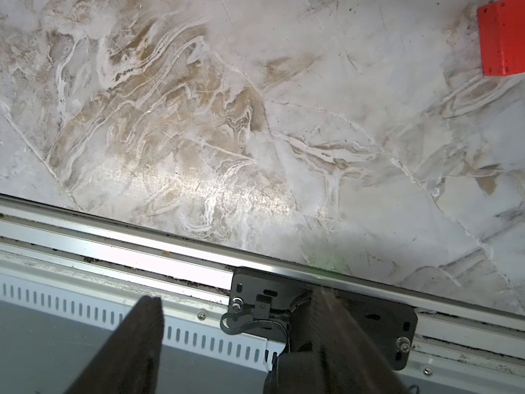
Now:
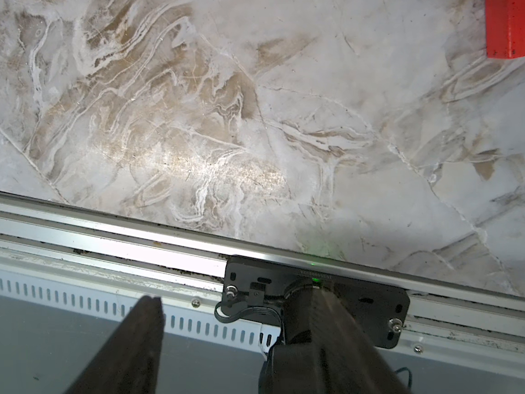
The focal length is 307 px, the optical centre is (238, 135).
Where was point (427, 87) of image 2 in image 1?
[427, 103]
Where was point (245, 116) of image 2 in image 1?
[253, 128]
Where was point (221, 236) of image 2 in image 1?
[228, 247]
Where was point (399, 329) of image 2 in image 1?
[407, 349]
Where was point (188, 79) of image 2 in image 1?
[201, 93]
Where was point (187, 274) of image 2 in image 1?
[194, 285]
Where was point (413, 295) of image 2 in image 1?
[420, 313]
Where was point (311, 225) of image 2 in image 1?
[317, 237]
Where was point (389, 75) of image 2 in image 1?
[390, 92]
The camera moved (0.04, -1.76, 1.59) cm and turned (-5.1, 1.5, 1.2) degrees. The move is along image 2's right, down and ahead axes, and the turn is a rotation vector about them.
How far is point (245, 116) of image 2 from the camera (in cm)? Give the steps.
Match in image 1: (253, 128)
Lens distortion: small
Corrected for the turn = (253, 128) rotated by (5.1, -1.5, -1.2) degrees = (245, 100)
Disparity in y = 100 − 116 = -16 px
Pixels from centre = 100 − 135 = -35 px
Depth = (focal length × move down − pixels from centre × move ahead) / disparity = (307 × (-1.76) − (-35) × 1.59) / (-16) = (-540.32 − (-55.65)) / (-16) = -484.67 / (-16) = 30.3 cm
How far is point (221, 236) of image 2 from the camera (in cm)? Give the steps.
Match in image 1: (228, 247)
Lens distortion: small, but non-square pixels can throw off triangulation
Estimated depth ≈ 34.5 cm
